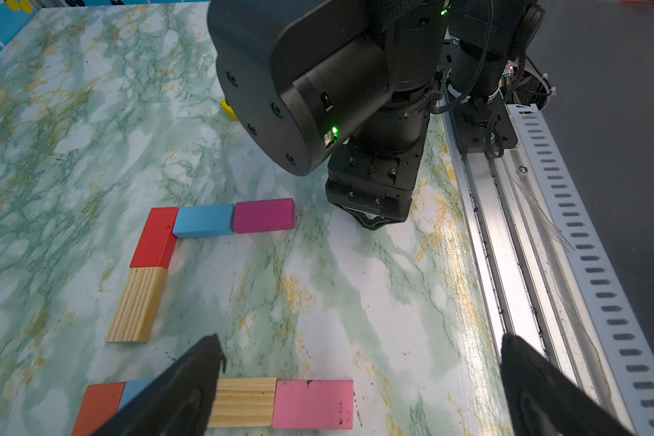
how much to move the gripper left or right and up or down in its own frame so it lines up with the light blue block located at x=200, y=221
15.9 cm left / 7.8 cm down
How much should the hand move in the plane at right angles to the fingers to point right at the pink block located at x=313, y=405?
3.1 cm left / 15.0 cm down
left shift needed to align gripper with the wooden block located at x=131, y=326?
Yep
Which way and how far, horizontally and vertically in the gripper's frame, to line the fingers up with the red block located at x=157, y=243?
19.6 cm left / 9.0 cm down
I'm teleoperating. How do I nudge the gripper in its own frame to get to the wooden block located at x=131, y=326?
19.3 cm left / 12.7 cm down / 11.2 cm forward
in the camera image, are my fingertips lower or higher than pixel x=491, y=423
Higher
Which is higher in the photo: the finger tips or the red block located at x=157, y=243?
The red block located at x=157, y=243
